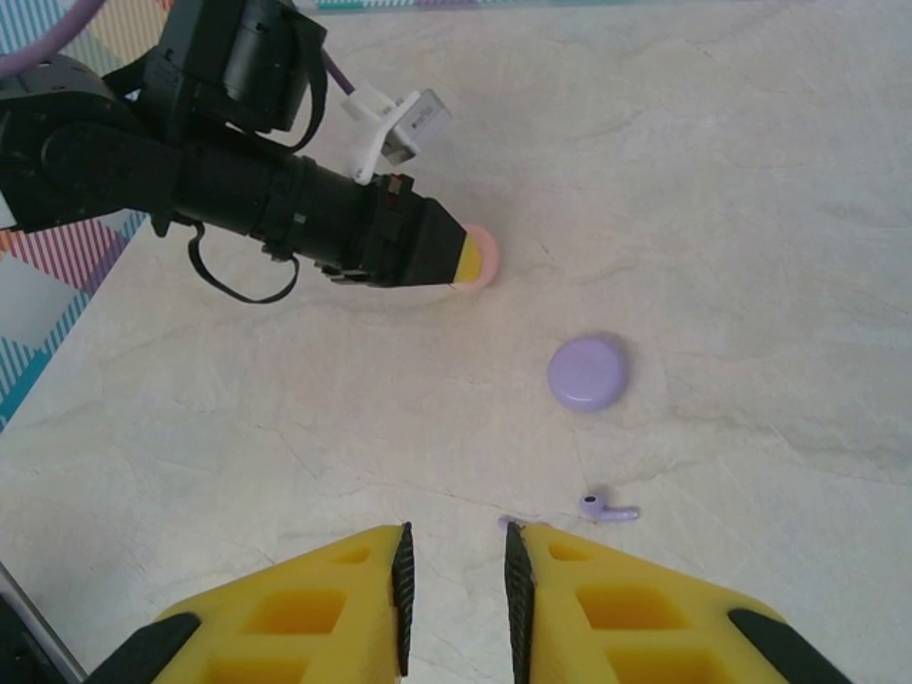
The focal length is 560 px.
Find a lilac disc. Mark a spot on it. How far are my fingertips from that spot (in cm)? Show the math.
Where the fingertips would meet: at (458, 555), depth ≈ 9.3 cm
Lilac disc: at (587, 371), depth ≈ 35.0 cm
Ahead = object depth - fingertip depth = 35.0 - 9.3 = 25.7 cm
Right of the fingertips ≈ 8.5 cm
Down from the fingertips ≈ -1.8 cm
Total distance = √(ahead² + right² + down²) = √(25.7² + 8.5² + (-1.8)²) = 27.1 cm
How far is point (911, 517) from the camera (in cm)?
27.5
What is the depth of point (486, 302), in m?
0.427
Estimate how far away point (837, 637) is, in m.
0.268
